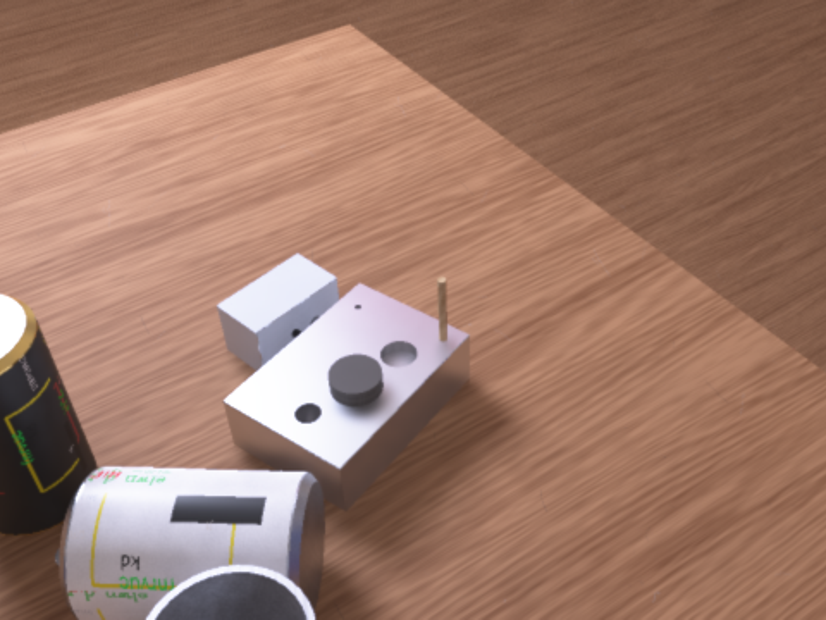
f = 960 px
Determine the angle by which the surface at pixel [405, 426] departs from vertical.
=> approximately 0 deg
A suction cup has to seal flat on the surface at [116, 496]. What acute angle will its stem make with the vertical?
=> approximately 2 deg
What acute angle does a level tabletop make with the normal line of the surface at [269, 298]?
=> approximately 90 deg
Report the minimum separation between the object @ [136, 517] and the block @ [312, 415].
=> approximately 0.016 metres
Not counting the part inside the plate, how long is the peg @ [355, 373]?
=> approximately 0.011 metres
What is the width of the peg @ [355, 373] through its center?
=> approximately 0.030 metres
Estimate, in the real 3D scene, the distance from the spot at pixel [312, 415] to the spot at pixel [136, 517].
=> approximately 0.128 metres
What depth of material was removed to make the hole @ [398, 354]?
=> approximately 0.008 metres
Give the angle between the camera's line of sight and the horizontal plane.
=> approximately 43 deg
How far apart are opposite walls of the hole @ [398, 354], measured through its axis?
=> approximately 0.022 metres
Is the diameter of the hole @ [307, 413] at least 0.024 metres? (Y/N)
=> N
